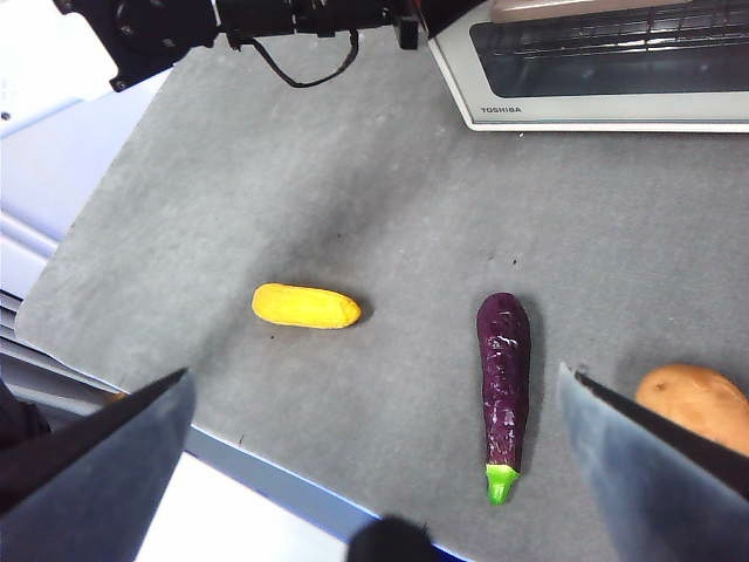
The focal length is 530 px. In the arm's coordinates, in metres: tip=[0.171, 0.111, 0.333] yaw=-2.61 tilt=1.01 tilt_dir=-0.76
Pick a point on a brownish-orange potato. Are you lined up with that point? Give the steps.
Brownish-orange potato: pixel (691, 395)
Spot straight below the gripper: (556, 541)
Gap right in the image ≈ 0.104 m
Gap up in the image ≈ 0.073 m
Image right, in the arm's axes = (cos(yaw), sin(yaw)) = (cos(-2.61), sin(-2.61)) = (-0.862, -0.507)
Image up, in the arm's axes = (-sin(yaw), cos(yaw)) = (0.507, -0.862)
Move = gap right · image right + gap up · image up = 0.104 · (-0.862, -0.507) + 0.073 · (0.507, -0.862) = (-0.053, -0.116) m
Goal = tip + move = (0.171, 0.111) + (-0.053, -0.116) = (0.118, -0.005) m
Length of the move = √((-0.053)² + (-0.116)²) = 0.128 m
Lined up (within 0.02 m)? 0.128 ≥ 0.02, so no
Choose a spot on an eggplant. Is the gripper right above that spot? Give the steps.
Eggplant: pixel (503, 324)
Spot straight below the gripper: (556, 541)
Gap right in the image ≈ -0.009 m
Gap up in the image ≈ 0.155 m
Image right, in the arm's axes = (cos(yaw), sin(yaw)) = (cos(-2.61), sin(-2.61)) = (-0.862, -0.507)
Image up, in the arm's axes = (-sin(yaw), cos(yaw)) = (0.507, -0.862)
Move = gap right · image right + gap up · image up = -0.009 · (-0.862, -0.507) + 0.155 · (0.507, -0.862) = (0.086, -0.129) m
Goal = tip + move = (0.171, 0.111) + (0.086, -0.129) = (0.257, -0.018) m
Length of the move = √(0.086² + (-0.129)²) = 0.155 m
Lined up (within 0.02 m)? 0.155 ≥ 0.02, so no
